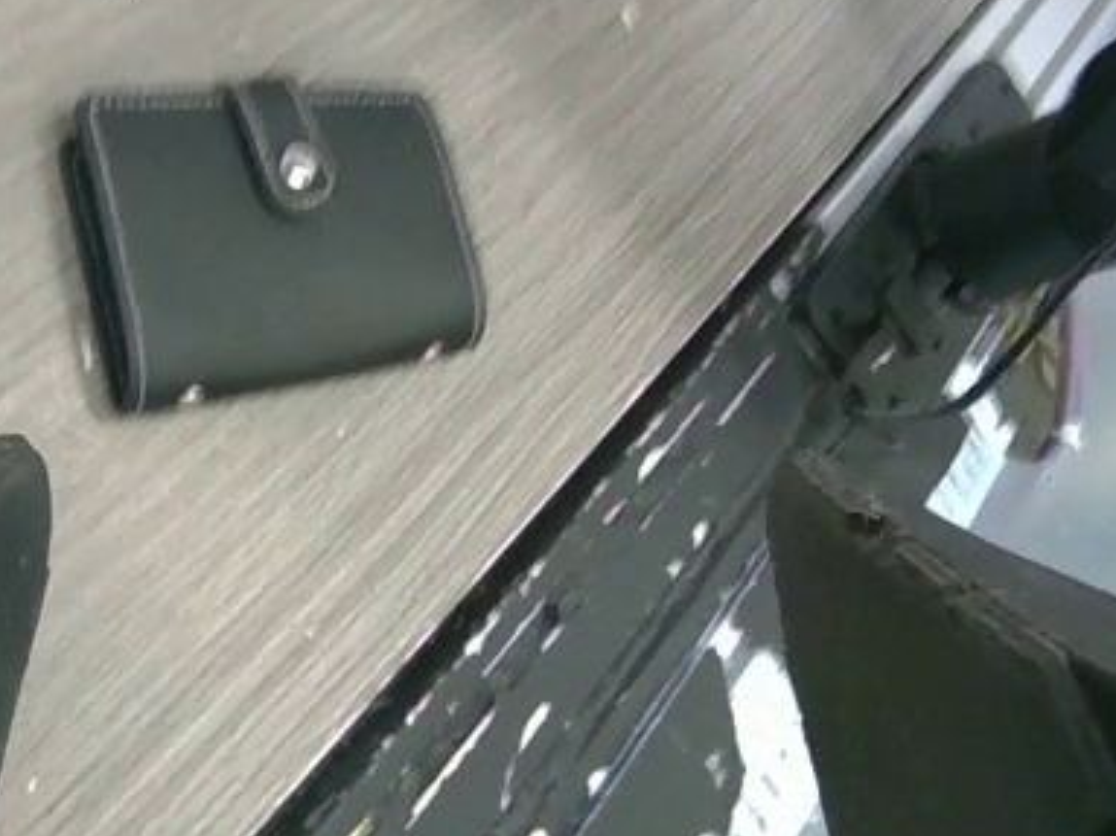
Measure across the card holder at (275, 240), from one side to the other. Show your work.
Physical size: about 8.0 cm
Opposite edges: (245, 80), (302, 383)
Size in the image = sqrt((302 - 245)^2 + (383 - 80)^2) = 308 px
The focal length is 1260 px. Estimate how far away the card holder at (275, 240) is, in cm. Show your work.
Distance = focal length * physical size / size in the image = 1260 * 8.0 / 308 = 32.7 cm
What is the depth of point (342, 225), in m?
0.332
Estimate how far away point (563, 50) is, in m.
0.419
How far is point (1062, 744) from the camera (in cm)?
8.1
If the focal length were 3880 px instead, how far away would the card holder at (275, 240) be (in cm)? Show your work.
Distance = focal length * physical size / size in the image = 3880 * 8.0 / 308 = 100.8 cm
